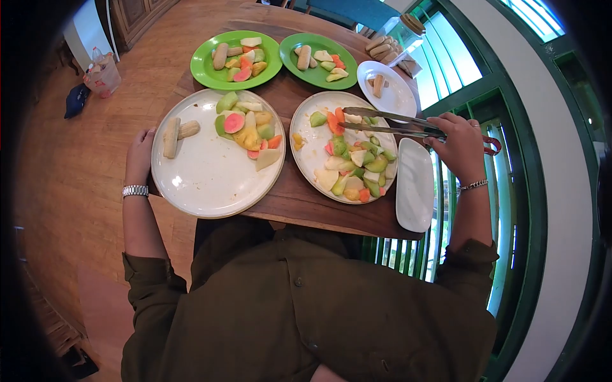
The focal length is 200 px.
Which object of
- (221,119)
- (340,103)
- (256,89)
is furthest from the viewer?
(340,103)

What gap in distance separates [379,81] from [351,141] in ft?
0.748

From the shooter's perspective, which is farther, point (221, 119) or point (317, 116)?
point (317, 116)

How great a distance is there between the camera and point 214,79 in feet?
1.027

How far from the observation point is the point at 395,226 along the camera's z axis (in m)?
0.433

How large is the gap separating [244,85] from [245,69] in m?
0.046

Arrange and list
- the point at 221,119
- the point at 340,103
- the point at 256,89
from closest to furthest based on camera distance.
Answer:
the point at 221,119
the point at 256,89
the point at 340,103

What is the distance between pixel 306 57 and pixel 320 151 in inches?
9.51

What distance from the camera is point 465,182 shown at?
237mm

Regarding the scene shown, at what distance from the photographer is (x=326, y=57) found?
0.421 metres

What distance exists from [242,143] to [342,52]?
389 millimetres

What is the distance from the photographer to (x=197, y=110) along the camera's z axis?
307 millimetres

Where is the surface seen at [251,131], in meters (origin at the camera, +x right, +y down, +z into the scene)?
(-0.108, -0.116, 0.313)

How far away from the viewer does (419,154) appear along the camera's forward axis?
1.581 feet

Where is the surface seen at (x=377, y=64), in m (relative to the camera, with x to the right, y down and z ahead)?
(0.193, -0.408, 0.472)

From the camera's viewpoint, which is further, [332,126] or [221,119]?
[332,126]

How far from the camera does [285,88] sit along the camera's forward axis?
39.1cm

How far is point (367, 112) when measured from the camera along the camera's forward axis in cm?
38.2

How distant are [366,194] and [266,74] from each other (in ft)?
1.098

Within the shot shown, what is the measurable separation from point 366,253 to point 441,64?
876 millimetres

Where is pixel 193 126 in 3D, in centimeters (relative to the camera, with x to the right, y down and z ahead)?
(-22.0, -13.1, 29.2)

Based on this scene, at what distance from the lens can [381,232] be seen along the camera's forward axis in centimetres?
42.2

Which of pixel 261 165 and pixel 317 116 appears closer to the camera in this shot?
pixel 261 165
